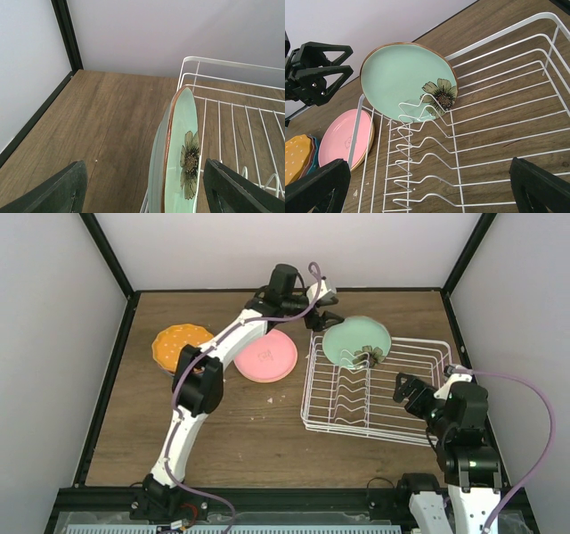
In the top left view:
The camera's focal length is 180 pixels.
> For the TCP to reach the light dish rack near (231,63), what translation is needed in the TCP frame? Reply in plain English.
The move is 17.6 cm right, 0.5 cm up and 28.9 cm forward.
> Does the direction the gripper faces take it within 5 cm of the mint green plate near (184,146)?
No.
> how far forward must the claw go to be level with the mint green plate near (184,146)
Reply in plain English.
That'd be 12.5 cm.
